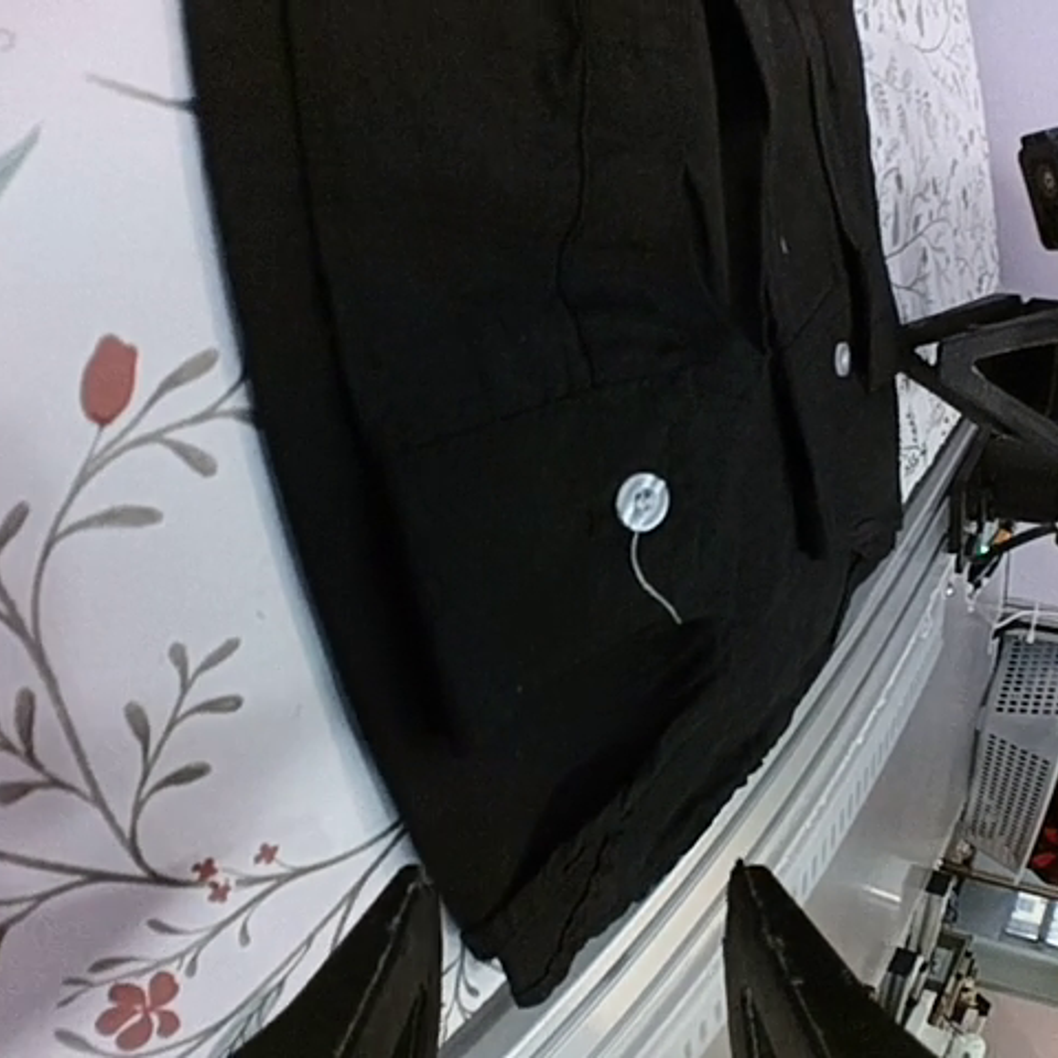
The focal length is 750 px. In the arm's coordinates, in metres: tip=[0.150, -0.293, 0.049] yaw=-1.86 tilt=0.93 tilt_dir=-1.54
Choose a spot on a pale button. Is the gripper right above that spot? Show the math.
Pale button: pixel (644, 497)
Spot straight below the gripper: (393, 797)
Gap right in the picture ≈ 0.057 m
Gap up in the picture ≈ 0.045 m
Picture right, in the arm's axes = (cos(yaw), sin(yaw)) = (cos(-1.86), sin(-1.86)) = (-0.285, -0.958)
Picture up, in the arm's axes = (-sin(yaw), cos(yaw)) = (0.958, -0.285)
Move = gap right * picture right + gap up * picture up = 0.057 * (-0.285, -0.958) + 0.045 * (0.958, -0.285) = (0.027, -0.067) m
New position = tip + move = (0.150, -0.293) + (0.027, -0.067) = (0.177, -0.360) m
Distance to move = sqrt(0.027^2 + (-0.067)^2) = 0.072 m
Lined up (within 0.02 m)? 0.072 >= 0.02, so no
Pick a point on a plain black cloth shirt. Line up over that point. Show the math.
Plain black cloth shirt: pixel (552, 247)
Spot straight below the gripper: (393, 797)
Gap right in the picture ≈ 0.035 m
Gap up in the picture ≈ 0.092 m
Picture right, in the arm's axes = (cos(yaw), sin(yaw)) = (cos(-1.86), sin(-1.86)) = (-0.285, -0.958)
Picture up, in the arm's axes = (-sin(yaw), cos(yaw)) = (0.958, -0.285)
Move = gap right * picture right + gap up * picture up = 0.035 * (-0.285, -0.958) + 0.092 * (0.958, -0.285) = (0.078, -0.060) m
New position = tip + move = (0.150, -0.293) + (0.078, -0.060) = (0.228, -0.353) m
Distance to move = sqrt(0.078^2 + (-0.060)^2) = 0.098 m
Lined up before moving (within 0.02 m)? 0.098 >= 0.02, so no
